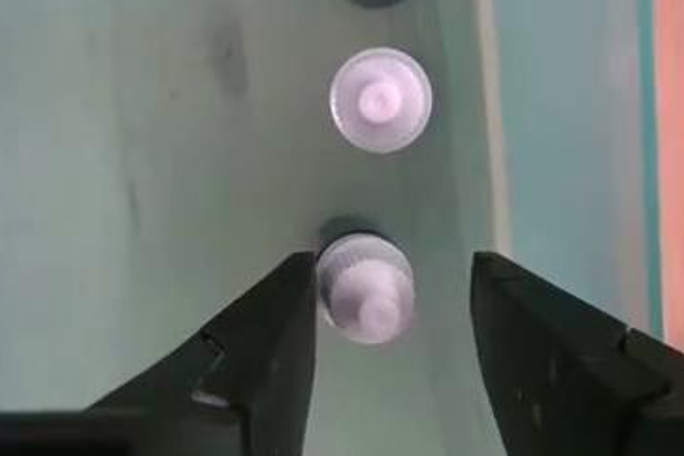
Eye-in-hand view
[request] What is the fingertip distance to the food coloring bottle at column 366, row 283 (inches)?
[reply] ~0.3in
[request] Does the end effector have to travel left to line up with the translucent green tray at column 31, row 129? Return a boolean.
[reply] true
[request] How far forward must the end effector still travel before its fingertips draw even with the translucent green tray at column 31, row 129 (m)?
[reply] ~0.044m
